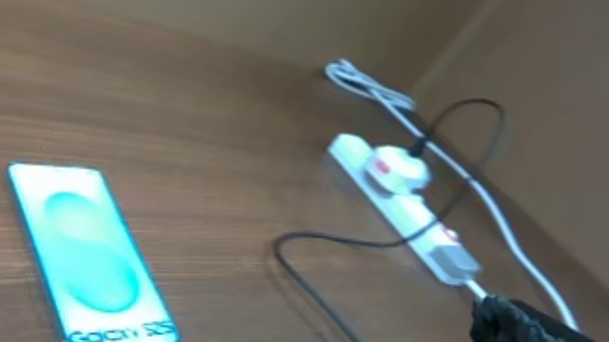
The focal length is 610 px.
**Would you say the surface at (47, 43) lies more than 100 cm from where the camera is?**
No

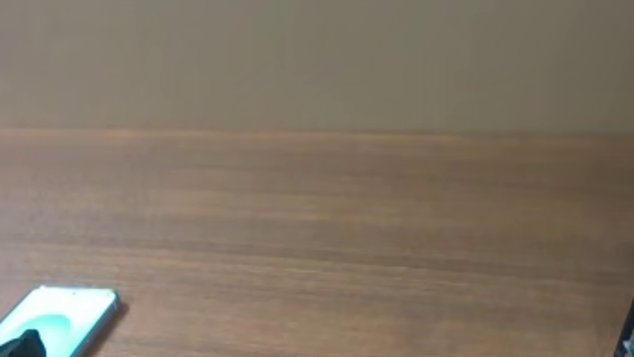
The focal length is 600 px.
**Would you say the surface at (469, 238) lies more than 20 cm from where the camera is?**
Yes

